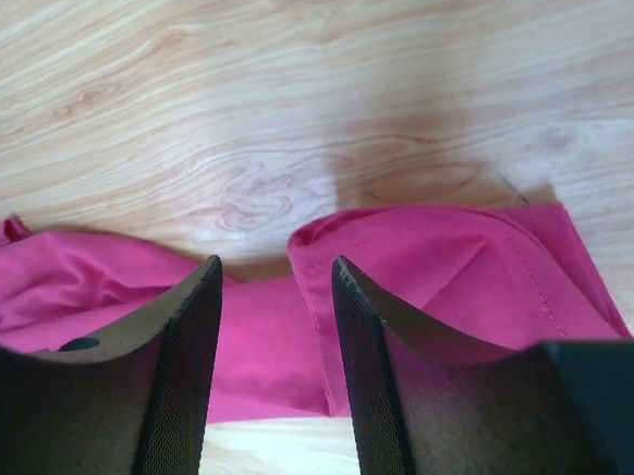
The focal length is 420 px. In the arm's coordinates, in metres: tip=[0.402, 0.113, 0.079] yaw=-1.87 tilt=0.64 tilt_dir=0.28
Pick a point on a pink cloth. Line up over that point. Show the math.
Pink cloth: pixel (509, 276)
Where the gripper would land: (303, 240)
Offset right in the picture ≈ 0.077 m
Offset up in the picture ≈ -0.006 m
Picture right, in the arm's axes = (cos(yaw), sin(yaw)) = (cos(-1.87), sin(-1.87)) = (-0.295, -0.956)
Picture up, in the arm's axes = (-sin(yaw), cos(yaw)) = (0.956, -0.295)
Move = offset right · picture right + offset up · picture up = 0.077 · (-0.295, -0.956) + (-0.006) · (0.956, -0.295) = (-0.028, -0.072) m
Target = tip + move = (0.402, 0.113) + (-0.028, -0.072) = (0.374, 0.041) m
Distance to move = √((-0.028)² + (-0.072)²) = 0.077 m
Lined up already (within 0.02 m)? 0.077 ≥ 0.02, so no
